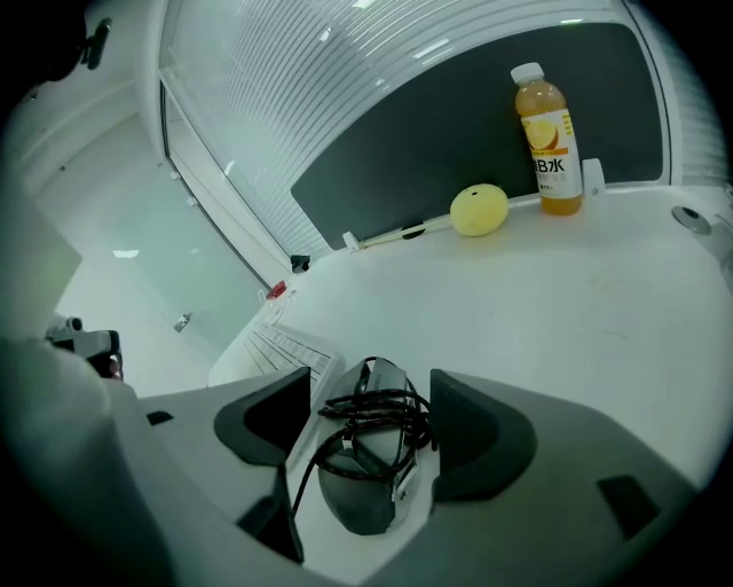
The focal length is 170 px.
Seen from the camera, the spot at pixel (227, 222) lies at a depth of 50.2in.
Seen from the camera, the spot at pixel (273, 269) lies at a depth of 66.1in.
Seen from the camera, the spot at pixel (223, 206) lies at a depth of 49.6in.
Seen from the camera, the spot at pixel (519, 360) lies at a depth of 3.9in.
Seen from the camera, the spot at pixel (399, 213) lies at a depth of 13.9in.
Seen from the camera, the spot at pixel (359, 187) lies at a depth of 13.8in.
